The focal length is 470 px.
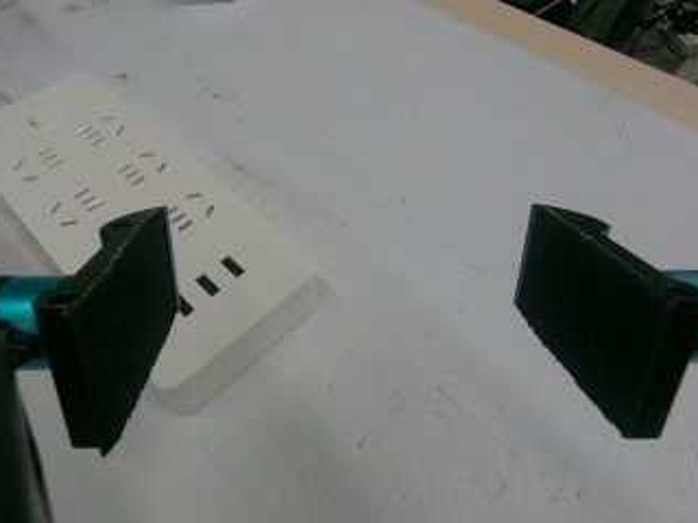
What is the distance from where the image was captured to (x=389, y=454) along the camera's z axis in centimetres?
19.6

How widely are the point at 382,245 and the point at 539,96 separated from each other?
0.562 ft

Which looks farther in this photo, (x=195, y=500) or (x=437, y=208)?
(x=437, y=208)

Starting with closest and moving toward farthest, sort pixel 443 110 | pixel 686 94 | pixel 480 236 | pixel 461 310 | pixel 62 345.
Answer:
pixel 62 345 → pixel 461 310 → pixel 480 236 → pixel 443 110 → pixel 686 94

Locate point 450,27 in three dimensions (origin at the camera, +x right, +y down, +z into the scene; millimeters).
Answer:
(79, -185, 381)

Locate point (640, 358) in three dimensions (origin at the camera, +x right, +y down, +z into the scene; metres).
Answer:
(0.048, 0.016, 0.082)

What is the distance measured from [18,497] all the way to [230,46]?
0.372 m

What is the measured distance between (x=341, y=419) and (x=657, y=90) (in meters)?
0.320

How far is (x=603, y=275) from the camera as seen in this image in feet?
0.295

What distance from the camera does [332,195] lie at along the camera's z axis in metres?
0.275

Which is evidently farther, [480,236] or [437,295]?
[480,236]

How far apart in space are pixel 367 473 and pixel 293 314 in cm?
7.4

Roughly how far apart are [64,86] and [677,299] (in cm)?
32.0

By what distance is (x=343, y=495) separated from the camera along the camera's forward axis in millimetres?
185

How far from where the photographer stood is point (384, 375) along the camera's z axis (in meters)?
0.216

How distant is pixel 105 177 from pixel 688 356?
241mm

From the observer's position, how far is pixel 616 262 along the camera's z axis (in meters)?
0.087

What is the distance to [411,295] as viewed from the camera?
9.51 inches

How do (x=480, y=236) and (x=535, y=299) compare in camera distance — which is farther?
(x=480, y=236)

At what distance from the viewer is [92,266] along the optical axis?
81 millimetres

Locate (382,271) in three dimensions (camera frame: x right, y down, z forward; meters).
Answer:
(0.017, 0.005, 0.248)

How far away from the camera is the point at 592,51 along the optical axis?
0.374 metres

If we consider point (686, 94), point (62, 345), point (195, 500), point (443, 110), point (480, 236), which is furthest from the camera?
point (686, 94)
